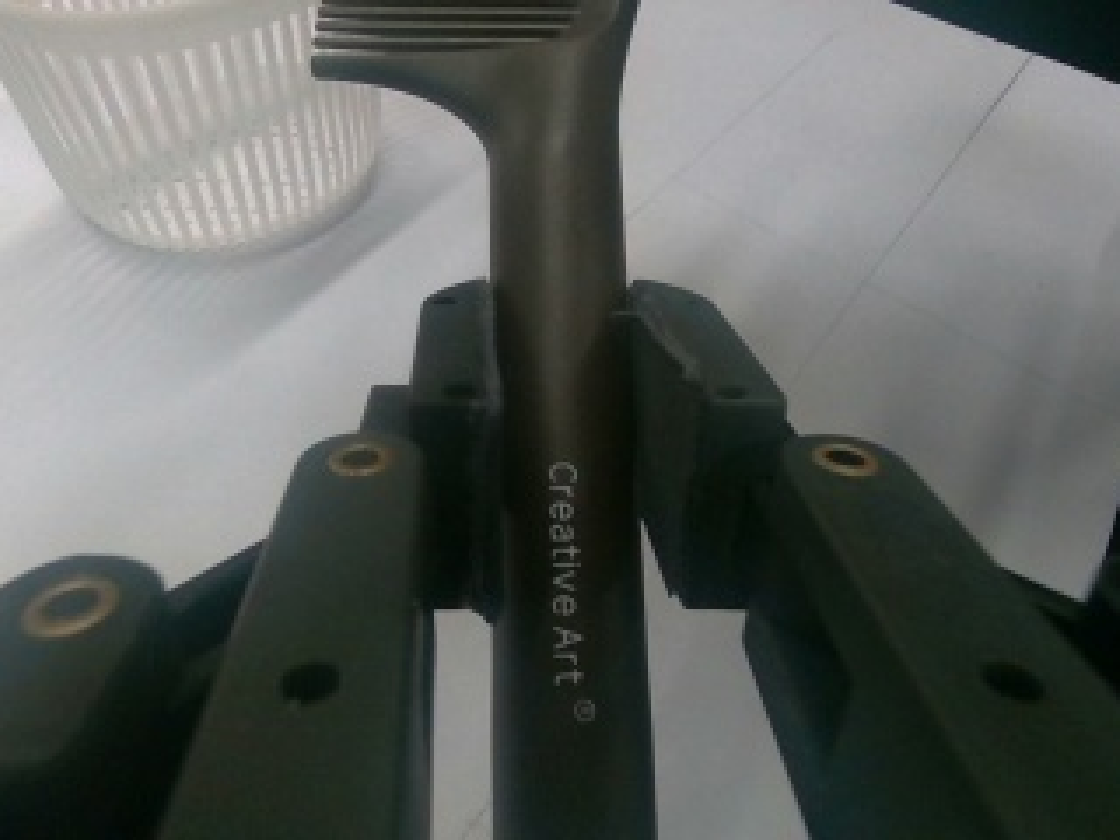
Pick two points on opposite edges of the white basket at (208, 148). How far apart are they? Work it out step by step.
True size ≈ 11.5 cm
Edge pixels: (29, 126), (376, 126)
Size in the image = 376 - 29 = 347 px
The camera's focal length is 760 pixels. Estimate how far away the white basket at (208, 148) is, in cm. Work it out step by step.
Depth = focal length × true size / size in the image = 760 × 11.5 / 347 = 25.2 cm
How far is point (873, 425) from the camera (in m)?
0.262
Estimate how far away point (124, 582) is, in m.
0.065
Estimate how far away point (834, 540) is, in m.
0.067
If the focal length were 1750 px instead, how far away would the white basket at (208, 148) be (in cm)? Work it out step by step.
Depth = focal length × true size / size in the image = 1750 × 11.5 / 347 = 58.0 cm
